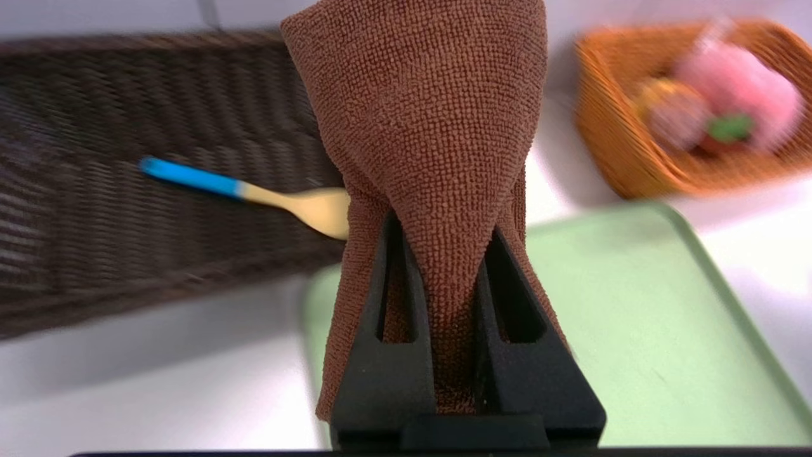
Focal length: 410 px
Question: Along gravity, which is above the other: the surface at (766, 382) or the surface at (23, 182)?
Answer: surface at (23, 182)

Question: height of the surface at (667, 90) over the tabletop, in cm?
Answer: 7.4

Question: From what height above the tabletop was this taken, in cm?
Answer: 32.3

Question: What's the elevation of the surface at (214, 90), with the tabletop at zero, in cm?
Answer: 7.4

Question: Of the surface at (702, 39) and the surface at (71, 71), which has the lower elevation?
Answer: surface at (702, 39)

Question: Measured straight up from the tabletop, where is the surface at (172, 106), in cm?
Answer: 6.3

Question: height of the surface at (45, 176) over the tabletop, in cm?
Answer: 2.8

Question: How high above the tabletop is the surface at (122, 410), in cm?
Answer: 0.0

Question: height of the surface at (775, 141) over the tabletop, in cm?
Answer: 5.8

